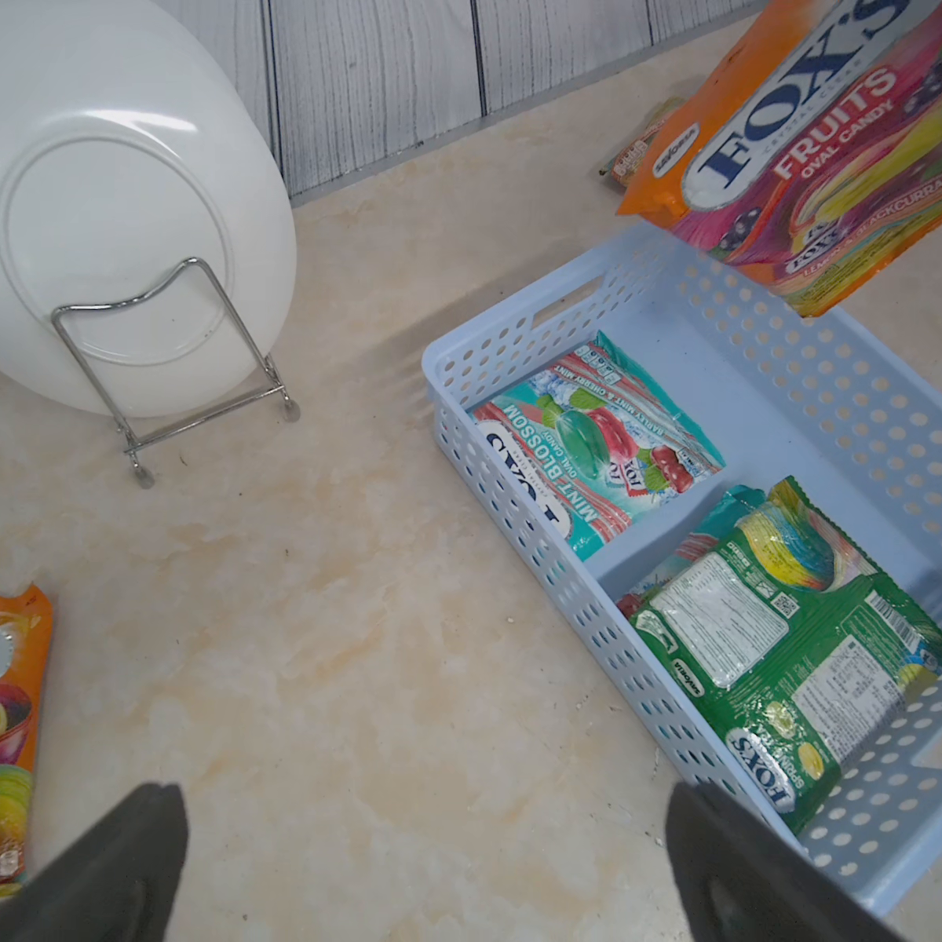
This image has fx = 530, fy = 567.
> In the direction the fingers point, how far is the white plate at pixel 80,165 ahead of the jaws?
Approximately 9.3 inches
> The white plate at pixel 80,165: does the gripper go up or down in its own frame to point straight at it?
Up
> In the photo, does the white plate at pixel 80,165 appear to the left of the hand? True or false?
True
